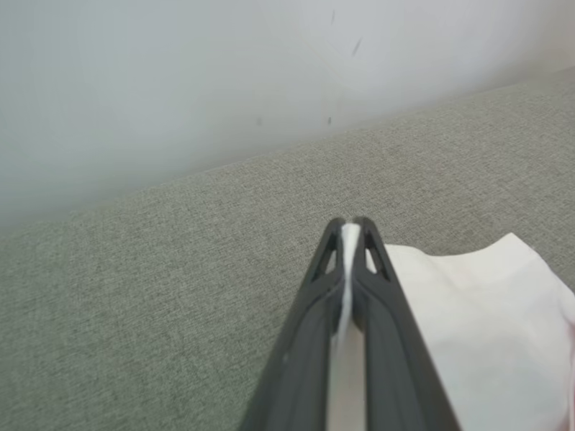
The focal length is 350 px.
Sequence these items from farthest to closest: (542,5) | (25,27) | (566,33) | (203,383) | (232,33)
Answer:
(566,33), (542,5), (232,33), (25,27), (203,383)

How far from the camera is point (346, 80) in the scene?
0.402 metres

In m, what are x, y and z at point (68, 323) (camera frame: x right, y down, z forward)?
(-0.093, 0.046, 0.166)

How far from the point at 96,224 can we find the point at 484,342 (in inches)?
8.42

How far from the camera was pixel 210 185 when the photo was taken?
0.235 m

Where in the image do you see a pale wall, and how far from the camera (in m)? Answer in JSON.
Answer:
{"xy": [171, 52], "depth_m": 0.303}

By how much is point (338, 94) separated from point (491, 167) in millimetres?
223

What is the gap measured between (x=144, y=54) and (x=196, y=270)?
206 millimetres

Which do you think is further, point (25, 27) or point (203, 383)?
point (25, 27)

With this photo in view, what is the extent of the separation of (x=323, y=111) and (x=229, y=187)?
23.1cm

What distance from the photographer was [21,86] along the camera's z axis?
0.276 m

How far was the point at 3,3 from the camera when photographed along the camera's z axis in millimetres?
237

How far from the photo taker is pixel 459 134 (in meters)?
0.273

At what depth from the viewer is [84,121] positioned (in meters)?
0.313

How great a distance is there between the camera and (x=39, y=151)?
0.314 metres

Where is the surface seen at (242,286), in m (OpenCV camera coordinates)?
(-0.021, 0.033, 0.176)

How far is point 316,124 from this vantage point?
1.407 feet

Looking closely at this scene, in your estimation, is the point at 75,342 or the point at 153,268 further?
the point at 153,268
